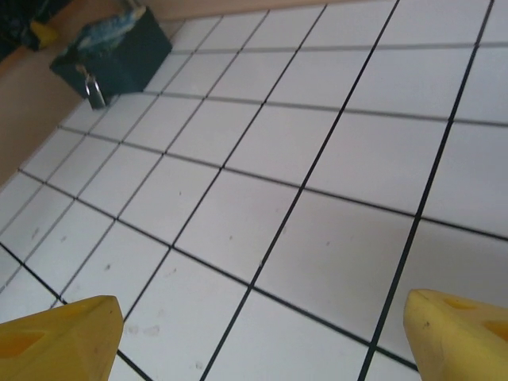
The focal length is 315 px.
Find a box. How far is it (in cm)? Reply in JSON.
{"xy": [115, 48], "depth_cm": 46.8}
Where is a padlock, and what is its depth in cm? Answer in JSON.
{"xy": [94, 89], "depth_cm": 52.4}
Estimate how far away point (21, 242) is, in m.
0.416
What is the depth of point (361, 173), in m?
0.276
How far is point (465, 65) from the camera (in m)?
0.296
